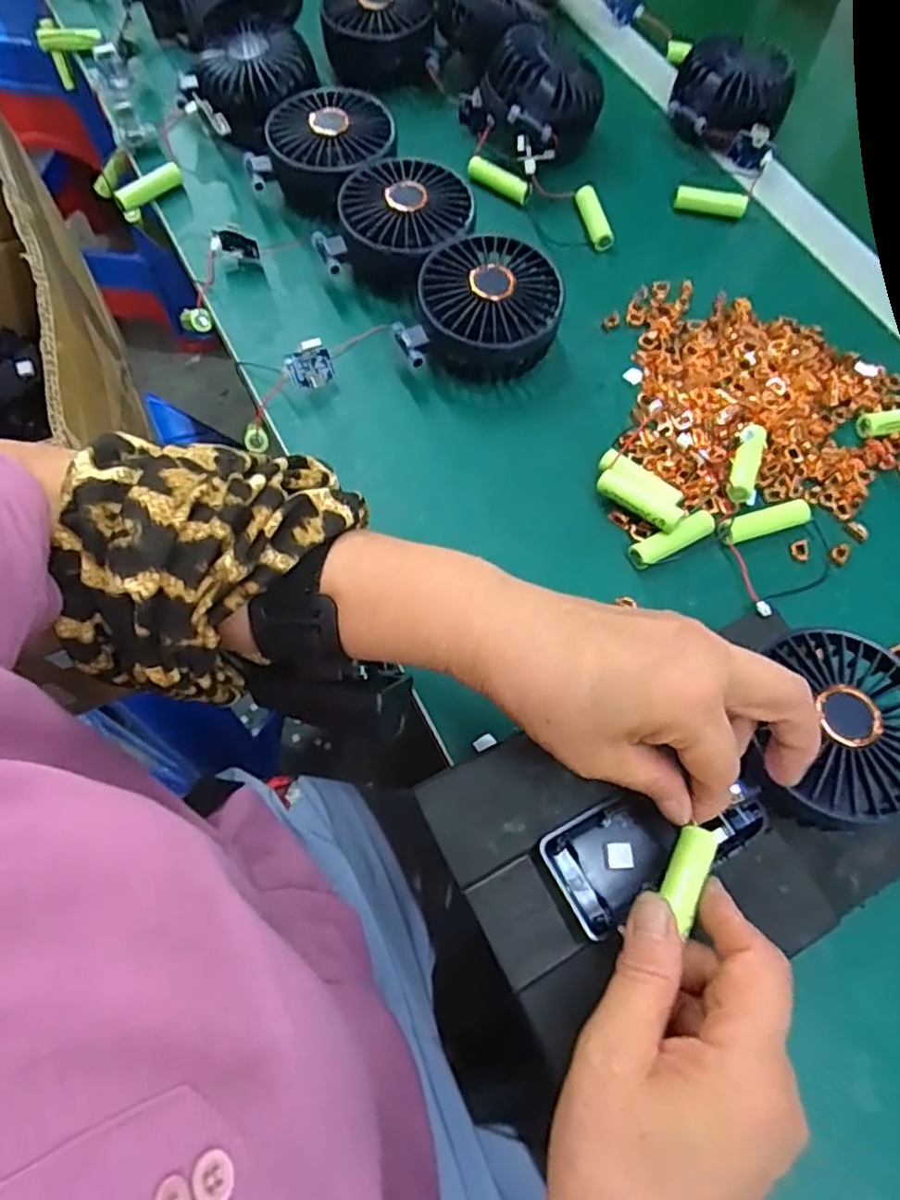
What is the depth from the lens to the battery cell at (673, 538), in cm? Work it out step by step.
Edges: (631, 562), (714, 517)
Real span across the line of sight ≈ 5.2 cm
Apparent span = √((714 - 631)² + (562 - 517)²) = 94 px
Focal length ≈ 670 px
Depth = focal length · real span / apparent span = 670 · 5.2 / 94 = 37.1 cm
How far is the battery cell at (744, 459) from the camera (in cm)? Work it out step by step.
Edges: (755, 423), (737, 505)
Real span across the line of sight ≈ 4.9 cm
Apparent span = √((755 - 737)² + (505 - 423)²) = 84 px
Depth = focal length · real span / apparent span = 670 · 4.9 / 84 = 39.1 cm
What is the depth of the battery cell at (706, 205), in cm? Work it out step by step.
Edges: (674, 197), (747, 208)
Real span across the line of sight ≈ 5.3 cm
Apparent span = √((747 - 674)² + (208 - 197)²) = 74 px
Depth = focal length · real span / apparent span = 670 · 5.3 / 74 = 48.0 cm
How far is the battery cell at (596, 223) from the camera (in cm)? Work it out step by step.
Edges: (581, 186), (606, 251)
Real span across the line of sight ≈ 4.9 cm
Apparent span = √((606 - 581)² + (251 - 186)²) = 70 px
Depth = focal length · real span / apparent span = 670 · 4.9 / 70 = 46.9 cm
